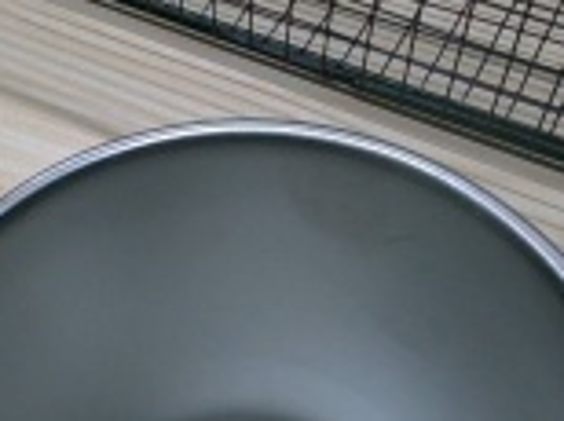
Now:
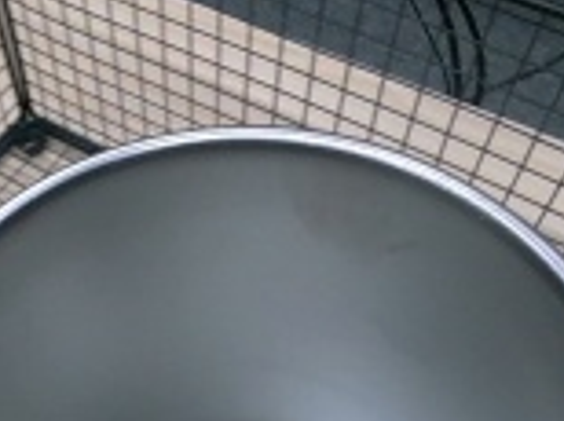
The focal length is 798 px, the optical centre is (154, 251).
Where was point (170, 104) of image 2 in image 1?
out of view
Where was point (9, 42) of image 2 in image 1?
out of view
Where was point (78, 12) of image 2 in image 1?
out of view
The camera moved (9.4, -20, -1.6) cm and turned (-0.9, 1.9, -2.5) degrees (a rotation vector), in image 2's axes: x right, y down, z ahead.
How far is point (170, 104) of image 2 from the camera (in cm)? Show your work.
Match in image 1: out of view, so can't triangulate
Depth by eye ≈ 41.6 cm
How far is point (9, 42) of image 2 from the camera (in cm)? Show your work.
Match in image 1: out of view, so can't triangulate
Depth by eye ≈ 36.6 cm
